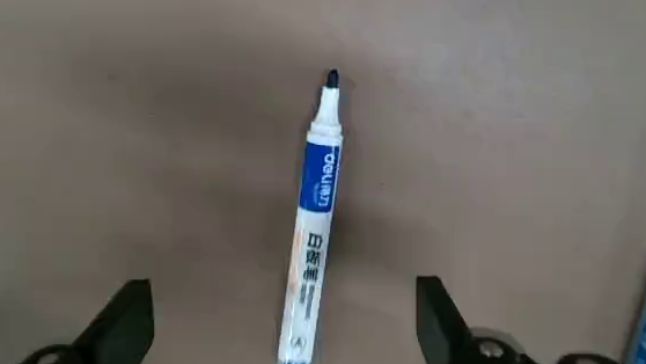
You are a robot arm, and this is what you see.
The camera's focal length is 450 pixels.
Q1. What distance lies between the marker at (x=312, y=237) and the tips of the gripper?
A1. 34 mm

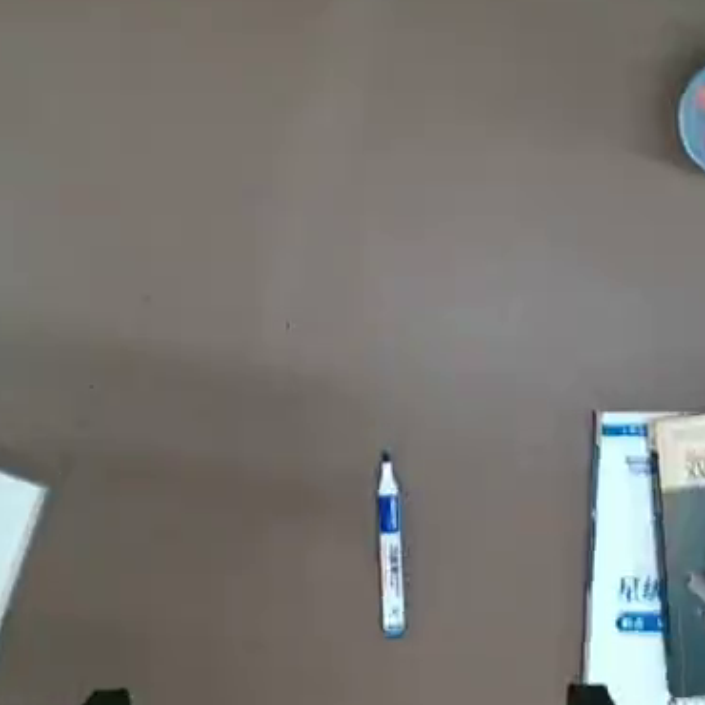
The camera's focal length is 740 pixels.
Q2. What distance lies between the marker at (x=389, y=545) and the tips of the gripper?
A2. 382 mm

